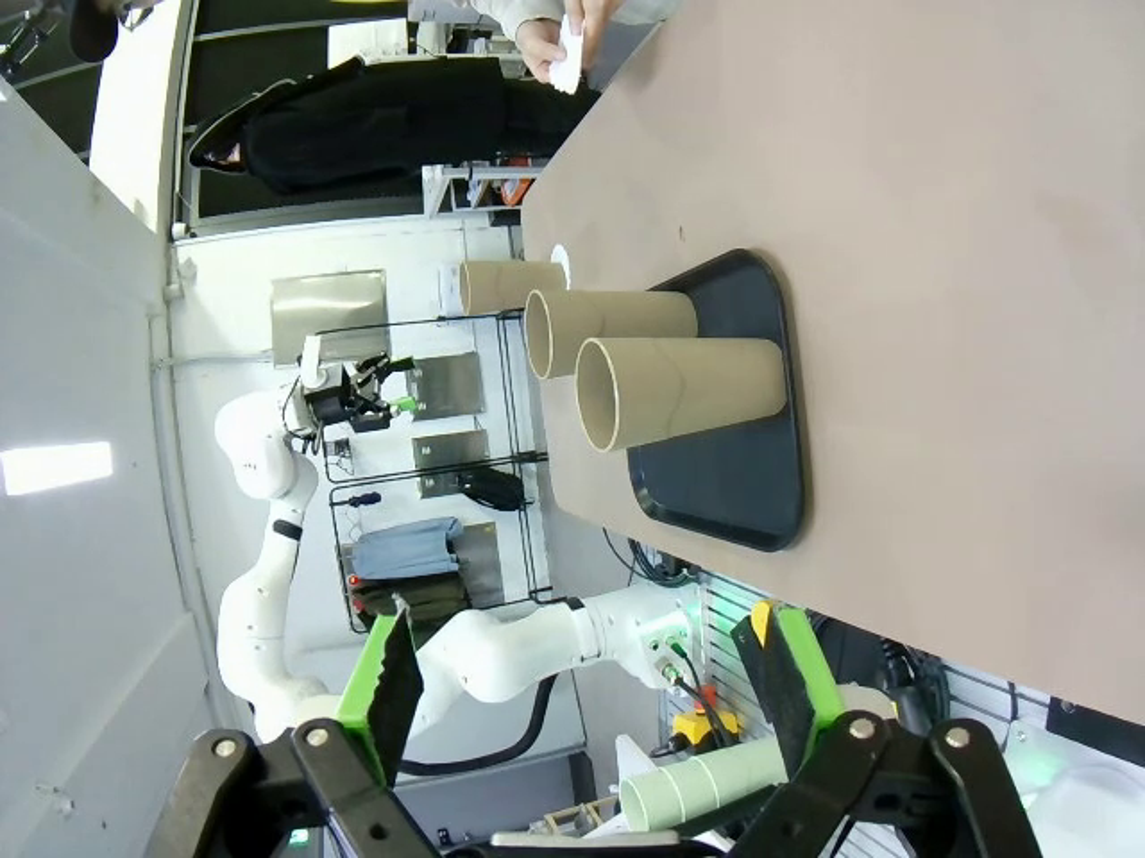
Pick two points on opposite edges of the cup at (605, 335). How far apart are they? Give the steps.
True span ≈ 16.8 cm
Endpoints: (526, 335), (695, 335)
Apparent span = 695 - 526 = 169 px
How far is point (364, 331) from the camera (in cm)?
414.3
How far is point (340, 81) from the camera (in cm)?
203.8
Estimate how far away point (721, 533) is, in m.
0.619
